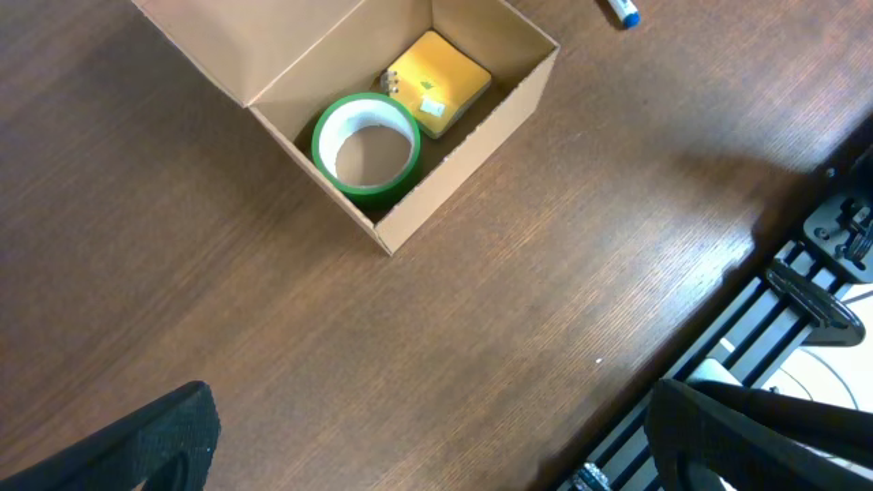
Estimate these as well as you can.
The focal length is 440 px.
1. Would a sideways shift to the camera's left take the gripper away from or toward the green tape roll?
toward
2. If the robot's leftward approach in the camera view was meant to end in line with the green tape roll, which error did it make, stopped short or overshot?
stopped short
